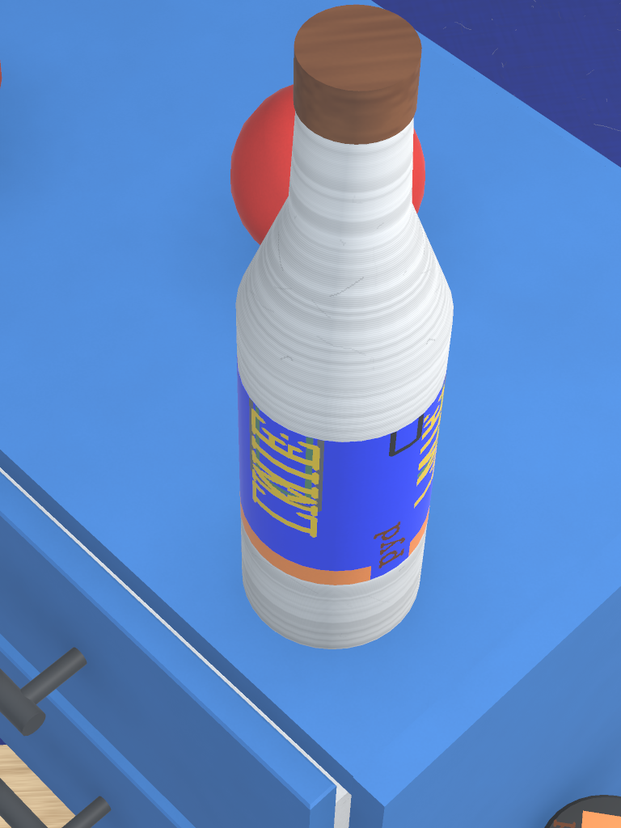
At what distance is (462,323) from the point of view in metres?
0.67

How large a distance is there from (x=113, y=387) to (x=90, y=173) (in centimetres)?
10.9

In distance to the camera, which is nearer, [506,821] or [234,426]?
[234,426]

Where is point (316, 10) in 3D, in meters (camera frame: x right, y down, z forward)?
(0.003, -0.174, 0.778)

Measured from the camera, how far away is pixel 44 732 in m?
0.77

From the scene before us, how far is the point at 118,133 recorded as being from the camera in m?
0.73

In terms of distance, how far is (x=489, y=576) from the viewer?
60.7cm

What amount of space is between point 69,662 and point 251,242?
17.4cm

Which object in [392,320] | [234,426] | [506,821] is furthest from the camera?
[506,821]

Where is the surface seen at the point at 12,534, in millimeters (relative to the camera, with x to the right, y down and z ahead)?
(-106, 43, 640)

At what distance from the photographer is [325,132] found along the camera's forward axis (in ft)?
1.40

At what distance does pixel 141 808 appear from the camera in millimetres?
728

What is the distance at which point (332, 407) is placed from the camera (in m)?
0.48

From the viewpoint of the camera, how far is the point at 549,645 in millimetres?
590

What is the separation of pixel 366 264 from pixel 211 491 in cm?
18.6

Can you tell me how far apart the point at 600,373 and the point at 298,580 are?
0.16 metres

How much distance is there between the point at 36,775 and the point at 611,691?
0.940 feet

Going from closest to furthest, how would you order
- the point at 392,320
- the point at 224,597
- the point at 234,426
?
the point at 392,320, the point at 224,597, the point at 234,426

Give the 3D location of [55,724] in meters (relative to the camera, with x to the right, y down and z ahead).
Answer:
(-0.106, 0.129, 0.752)

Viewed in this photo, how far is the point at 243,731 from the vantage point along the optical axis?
0.59m

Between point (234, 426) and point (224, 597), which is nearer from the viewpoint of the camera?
point (224, 597)

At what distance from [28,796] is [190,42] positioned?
355mm

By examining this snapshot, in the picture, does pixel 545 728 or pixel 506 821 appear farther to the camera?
pixel 506 821
